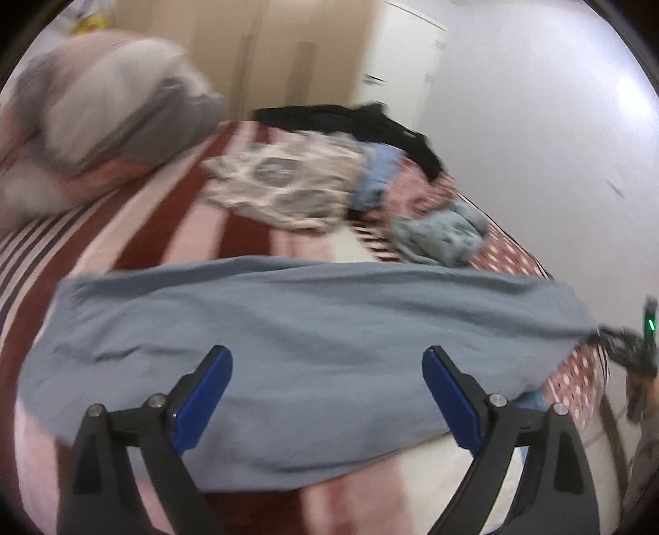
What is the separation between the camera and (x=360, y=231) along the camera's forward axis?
0.377 metres

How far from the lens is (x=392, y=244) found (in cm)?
36.8

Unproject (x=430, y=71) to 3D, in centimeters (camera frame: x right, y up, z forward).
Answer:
(113.5, 229.8, 193.6)

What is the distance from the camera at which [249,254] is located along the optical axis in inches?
11.15

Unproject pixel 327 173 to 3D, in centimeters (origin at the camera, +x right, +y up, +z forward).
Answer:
(-0.1, 15.4, 35.4)

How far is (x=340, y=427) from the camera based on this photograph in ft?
0.494

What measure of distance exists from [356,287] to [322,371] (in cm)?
10.0

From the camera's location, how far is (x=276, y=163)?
0.432m

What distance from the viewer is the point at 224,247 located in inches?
11.19

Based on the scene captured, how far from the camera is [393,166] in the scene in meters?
0.426

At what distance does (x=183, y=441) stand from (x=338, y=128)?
0.948 metres

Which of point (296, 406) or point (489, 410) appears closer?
point (489, 410)

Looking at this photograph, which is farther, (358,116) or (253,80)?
(253,80)

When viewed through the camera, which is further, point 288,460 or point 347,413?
point 347,413

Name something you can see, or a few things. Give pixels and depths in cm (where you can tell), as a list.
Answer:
- blue-grey pants (295, 354): 19.6 cm
- grey duvet (103, 111)

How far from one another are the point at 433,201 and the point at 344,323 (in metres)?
0.275

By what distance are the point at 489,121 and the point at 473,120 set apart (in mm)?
201

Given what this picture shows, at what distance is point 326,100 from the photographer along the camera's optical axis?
161.4 centimetres
